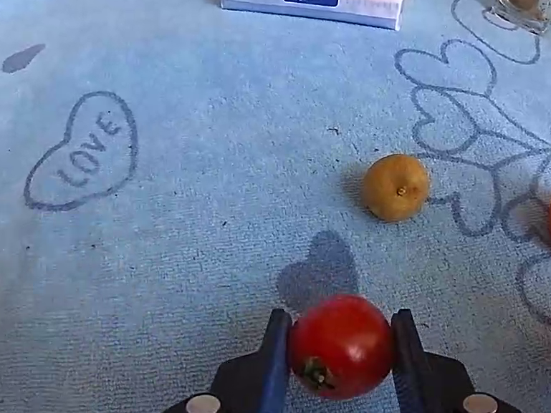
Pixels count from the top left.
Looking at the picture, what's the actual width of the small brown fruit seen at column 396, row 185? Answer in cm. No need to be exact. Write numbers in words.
three centimetres
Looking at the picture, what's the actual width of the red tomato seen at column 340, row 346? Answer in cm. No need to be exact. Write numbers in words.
three centimetres
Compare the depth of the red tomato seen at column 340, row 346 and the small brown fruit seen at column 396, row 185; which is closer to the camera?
the red tomato
